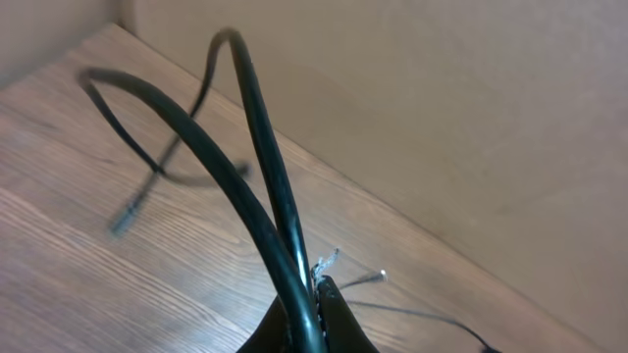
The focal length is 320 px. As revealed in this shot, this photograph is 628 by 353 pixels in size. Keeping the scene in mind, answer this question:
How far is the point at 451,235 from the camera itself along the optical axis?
29.43 inches

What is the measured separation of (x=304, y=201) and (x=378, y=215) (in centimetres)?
18.1

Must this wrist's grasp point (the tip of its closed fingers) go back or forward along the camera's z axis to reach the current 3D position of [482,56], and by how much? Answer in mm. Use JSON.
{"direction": "forward", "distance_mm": 332}

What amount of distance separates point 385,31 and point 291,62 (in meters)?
0.18

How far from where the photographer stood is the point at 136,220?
20.70 inches

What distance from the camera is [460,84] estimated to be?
47.1 cm

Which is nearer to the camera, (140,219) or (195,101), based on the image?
(140,219)

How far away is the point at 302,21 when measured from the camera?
49.5 centimetres

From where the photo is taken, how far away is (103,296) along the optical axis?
465 mm

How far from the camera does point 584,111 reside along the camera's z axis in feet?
1.40

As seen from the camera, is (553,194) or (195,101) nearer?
(553,194)

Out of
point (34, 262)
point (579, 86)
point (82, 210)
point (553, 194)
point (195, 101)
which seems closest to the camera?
point (579, 86)

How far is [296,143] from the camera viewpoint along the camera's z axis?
72.1 cm

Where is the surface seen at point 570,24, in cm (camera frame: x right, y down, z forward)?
(29.3, -17.6, 36.3)

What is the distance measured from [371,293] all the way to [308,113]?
38.4cm

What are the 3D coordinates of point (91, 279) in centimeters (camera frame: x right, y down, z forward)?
(-33.1, 15.2, 46.7)

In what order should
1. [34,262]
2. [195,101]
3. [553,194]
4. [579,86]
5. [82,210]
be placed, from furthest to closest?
[195,101]
[553,194]
[82,210]
[34,262]
[579,86]

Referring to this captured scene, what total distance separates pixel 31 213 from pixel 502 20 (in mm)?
705

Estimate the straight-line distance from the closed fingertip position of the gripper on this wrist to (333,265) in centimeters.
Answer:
55.7

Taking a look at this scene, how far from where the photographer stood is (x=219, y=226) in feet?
1.89

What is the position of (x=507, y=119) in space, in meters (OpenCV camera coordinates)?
(0.292, -0.088, 0.480)

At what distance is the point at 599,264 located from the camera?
2.060 feet

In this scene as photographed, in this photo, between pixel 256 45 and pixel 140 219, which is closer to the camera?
pixel 140 219

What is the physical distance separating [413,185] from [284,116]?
12.21 inches

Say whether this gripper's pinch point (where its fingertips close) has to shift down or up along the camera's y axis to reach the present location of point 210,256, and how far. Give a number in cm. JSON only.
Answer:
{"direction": "down", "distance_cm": 10.3}

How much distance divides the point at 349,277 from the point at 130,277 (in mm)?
387

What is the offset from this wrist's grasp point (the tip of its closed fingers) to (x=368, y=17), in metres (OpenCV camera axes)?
(0.077, -0.261, 0.355)
